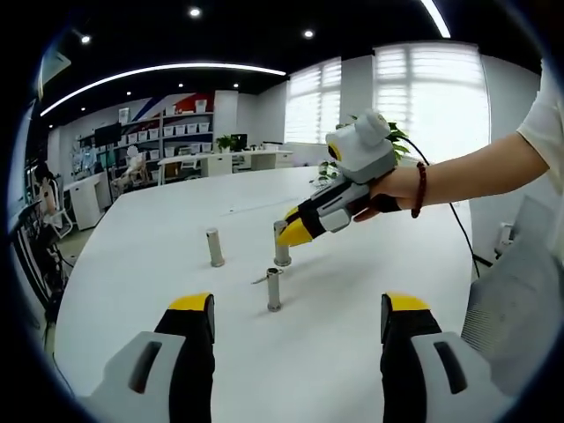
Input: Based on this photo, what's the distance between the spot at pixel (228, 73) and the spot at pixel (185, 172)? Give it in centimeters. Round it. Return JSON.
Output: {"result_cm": 290}
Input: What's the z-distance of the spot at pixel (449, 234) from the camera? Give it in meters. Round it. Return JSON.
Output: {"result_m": 0.42}
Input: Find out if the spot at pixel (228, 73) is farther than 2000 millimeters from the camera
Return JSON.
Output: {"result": true}
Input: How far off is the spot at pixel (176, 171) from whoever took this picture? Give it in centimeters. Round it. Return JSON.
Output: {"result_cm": 395}
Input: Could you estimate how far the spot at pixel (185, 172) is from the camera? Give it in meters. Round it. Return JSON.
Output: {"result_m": 3.92}
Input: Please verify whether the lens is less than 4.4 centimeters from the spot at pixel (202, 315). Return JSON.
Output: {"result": false}
